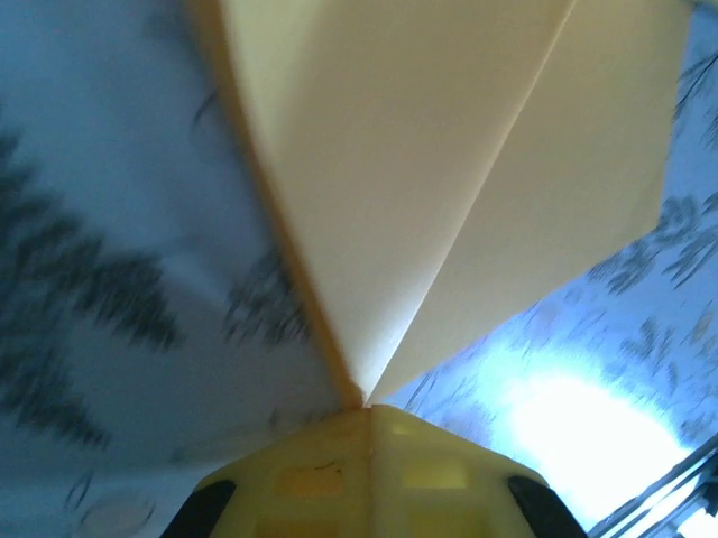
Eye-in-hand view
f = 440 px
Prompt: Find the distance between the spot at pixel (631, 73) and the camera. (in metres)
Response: Around 0.089 m.

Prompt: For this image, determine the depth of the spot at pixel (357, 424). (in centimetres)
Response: Around 8.2 cm.

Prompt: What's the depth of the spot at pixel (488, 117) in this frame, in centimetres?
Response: Around 7.6 cm.

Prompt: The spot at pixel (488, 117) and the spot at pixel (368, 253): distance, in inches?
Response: Around 1.3 in.

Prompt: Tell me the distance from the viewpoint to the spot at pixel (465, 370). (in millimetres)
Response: Around 104 mm.

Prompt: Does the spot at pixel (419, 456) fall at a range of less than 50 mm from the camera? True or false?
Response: False.

